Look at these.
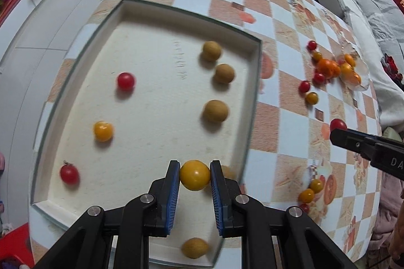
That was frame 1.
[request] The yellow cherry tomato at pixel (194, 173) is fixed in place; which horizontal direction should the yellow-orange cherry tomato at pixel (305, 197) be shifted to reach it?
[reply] Left.
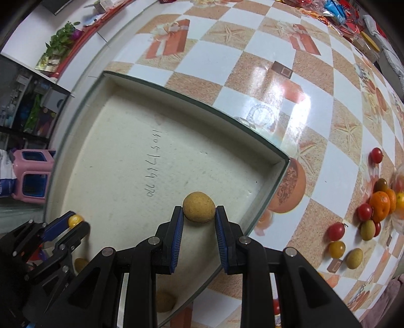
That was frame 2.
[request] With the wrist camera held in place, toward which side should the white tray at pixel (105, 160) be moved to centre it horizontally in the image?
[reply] Right.
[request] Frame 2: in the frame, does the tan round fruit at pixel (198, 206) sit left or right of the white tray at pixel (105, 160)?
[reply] Right.
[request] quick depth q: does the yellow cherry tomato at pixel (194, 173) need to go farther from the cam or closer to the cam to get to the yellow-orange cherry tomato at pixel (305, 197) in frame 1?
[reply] Farther.
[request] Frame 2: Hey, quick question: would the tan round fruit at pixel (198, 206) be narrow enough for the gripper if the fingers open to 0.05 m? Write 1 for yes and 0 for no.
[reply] 1
